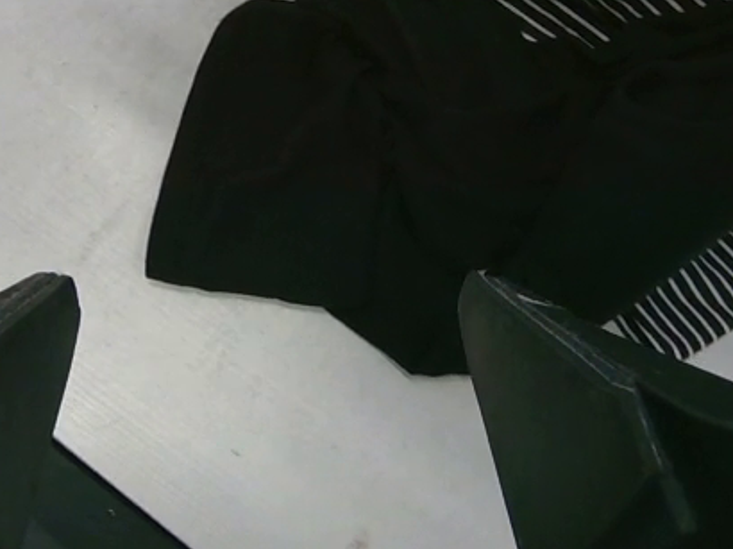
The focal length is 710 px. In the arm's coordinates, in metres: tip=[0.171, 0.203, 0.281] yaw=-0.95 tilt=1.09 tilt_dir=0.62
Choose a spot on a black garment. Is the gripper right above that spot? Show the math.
Black garment: at (378, 138)
Where the gripper would land: (258, 322)
Offset right in the picture ≈ 0.070 m
Offset up in the picture ≈ 0.107 m
Picture right, in the arm's axes = (cos(yaw), sin(yaw)) = (cos(-0.95), sin(-0.95)) = (0.582, -0.813)
Picture up, in the arm's axes = (-sin(yaw), cos(yaw)) = (0.813, 0.582)
Move = offset right · picture right + offset up · picture up = 0.070 · (0.582, -0.813) + 0.107 · (0.813, 0.582) = (0.128, 0.005) m
Goal = tip + move = (0.171, 0.203) + (0.128, 0.005) = (0.299, 0.208) m
Length of the move = √(0.128² + 0.005²) = 0.128 m
Lined up (within 0.02 m)? 0.128 ≥ 0.02, so no
